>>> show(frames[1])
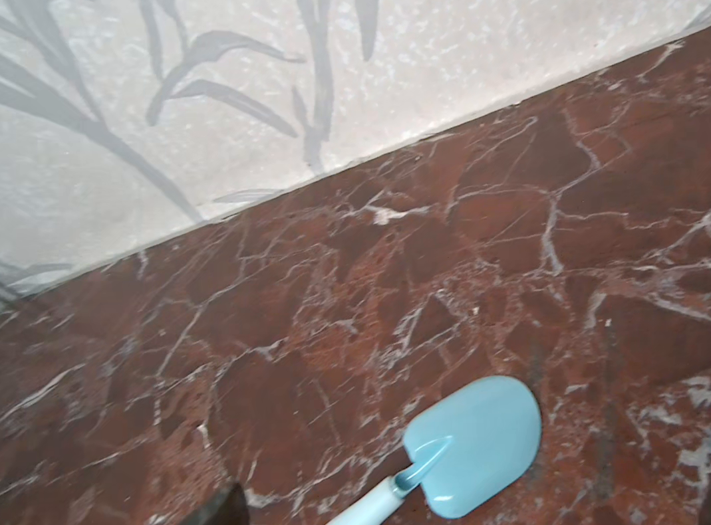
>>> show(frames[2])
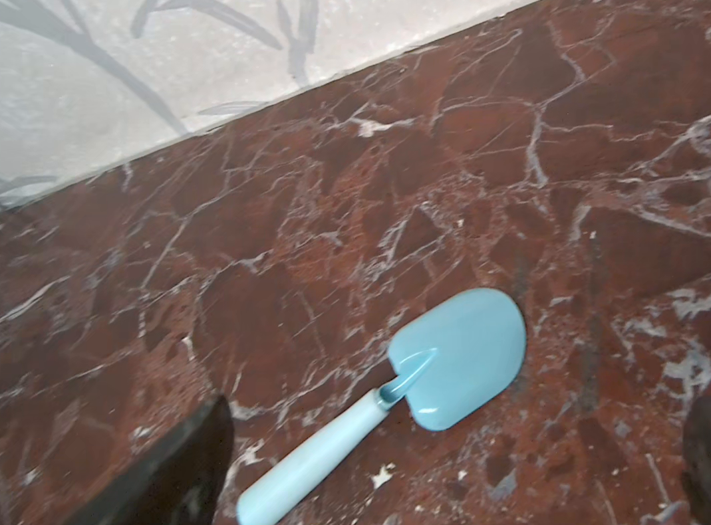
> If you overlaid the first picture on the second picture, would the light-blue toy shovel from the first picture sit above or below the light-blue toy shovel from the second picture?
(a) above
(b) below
b
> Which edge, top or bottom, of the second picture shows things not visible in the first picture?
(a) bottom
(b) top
a
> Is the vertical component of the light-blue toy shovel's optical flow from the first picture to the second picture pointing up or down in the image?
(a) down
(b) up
b
